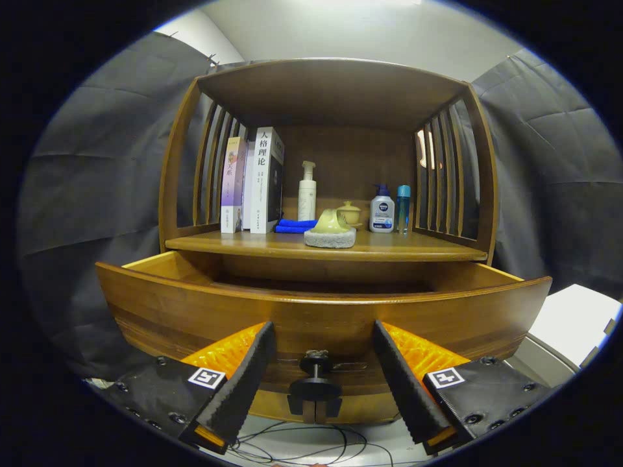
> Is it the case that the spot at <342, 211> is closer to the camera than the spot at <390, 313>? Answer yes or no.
no
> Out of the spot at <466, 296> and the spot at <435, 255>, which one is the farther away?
the spot at <435, 255>
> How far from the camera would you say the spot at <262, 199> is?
16.8 inches
